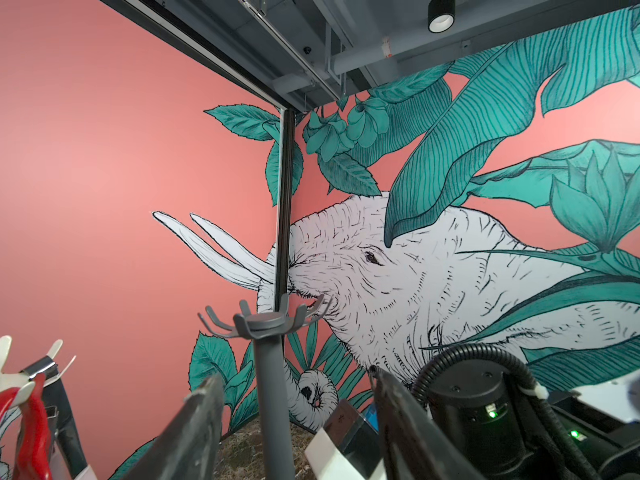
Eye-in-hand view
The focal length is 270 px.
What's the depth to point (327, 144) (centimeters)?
about 86.2 centimeters

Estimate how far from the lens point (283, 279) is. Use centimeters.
about 93.0 centimeters

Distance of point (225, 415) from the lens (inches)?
about 30.0 inches

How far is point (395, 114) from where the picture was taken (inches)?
about 29.4 inches

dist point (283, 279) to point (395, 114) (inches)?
about 23.1 inches

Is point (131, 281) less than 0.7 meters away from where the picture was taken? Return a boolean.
true

